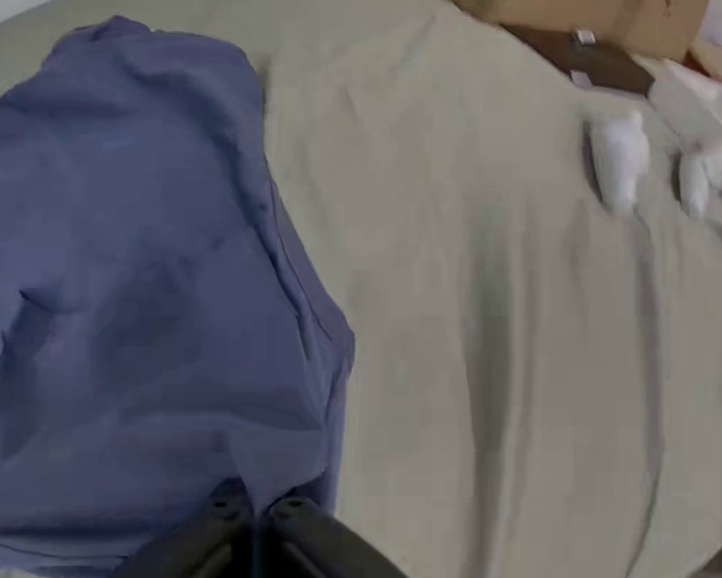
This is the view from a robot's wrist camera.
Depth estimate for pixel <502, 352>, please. 0.206m
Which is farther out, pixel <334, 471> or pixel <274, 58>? Pixel <274, 58>
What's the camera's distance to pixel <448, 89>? 0.344m
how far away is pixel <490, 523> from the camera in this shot 0.160m
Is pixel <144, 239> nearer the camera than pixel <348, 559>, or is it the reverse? Pixel <348, 559>
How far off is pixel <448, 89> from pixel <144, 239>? 0.294m
